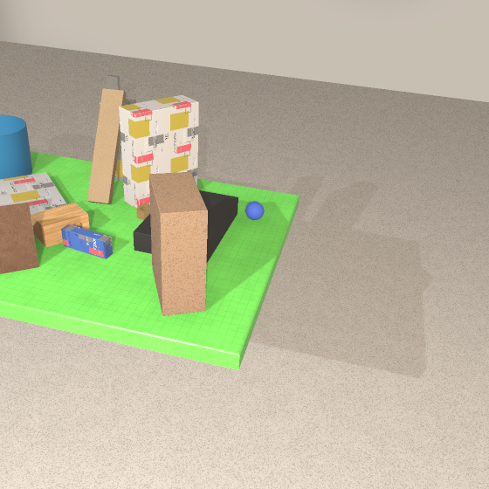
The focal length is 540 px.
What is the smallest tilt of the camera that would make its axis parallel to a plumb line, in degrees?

58

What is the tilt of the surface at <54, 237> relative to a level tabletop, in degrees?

90

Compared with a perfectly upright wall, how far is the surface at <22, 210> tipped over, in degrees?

0

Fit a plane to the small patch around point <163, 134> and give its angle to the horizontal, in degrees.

90

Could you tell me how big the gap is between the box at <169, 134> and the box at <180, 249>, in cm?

20

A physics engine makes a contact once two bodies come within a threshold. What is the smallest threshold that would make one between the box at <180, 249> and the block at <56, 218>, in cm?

16

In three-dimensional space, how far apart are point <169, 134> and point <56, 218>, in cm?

26

